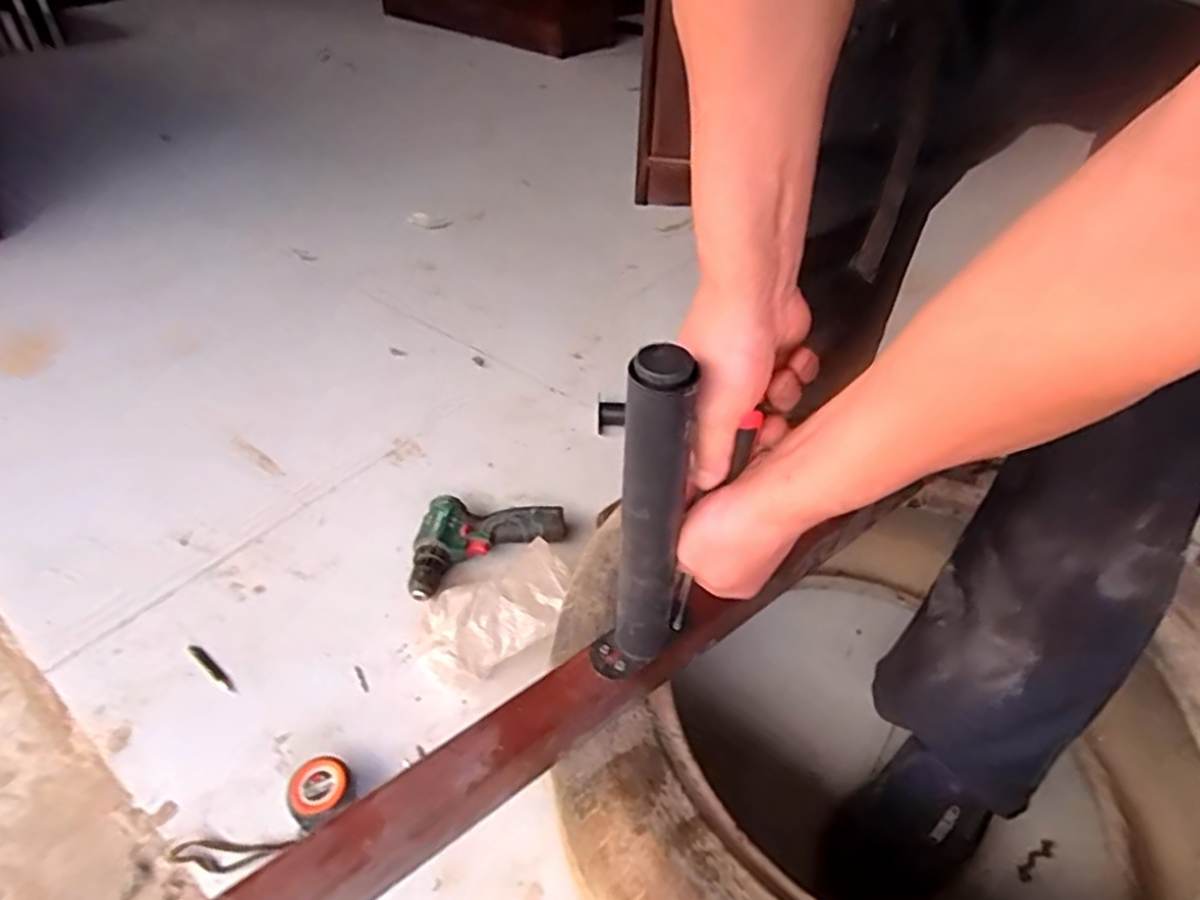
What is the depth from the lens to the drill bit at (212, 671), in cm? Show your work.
Edge pixels: (190, 644), (233, 692)
True size across the line of sight ≈ 7.7 cm
Size in pixels = √((233 - 190)² + (692 - 644)²) = 64 px
Focal length ≈ 690 px
Depth = focal length · true size / size in pixels = 690 · 7.7 / 64 = 83.0 cm
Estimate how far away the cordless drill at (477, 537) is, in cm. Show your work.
Edge pixels: (409, 577), (563, 510)
True size across the line of sight ≈ 22.5 cm
Size in pixels = √((563 - 409)² + (577 - 510)²) = 168 px
Depth = focal length · true size / size in pixels = 690 · 22.5 / 168 = 92.4 cm
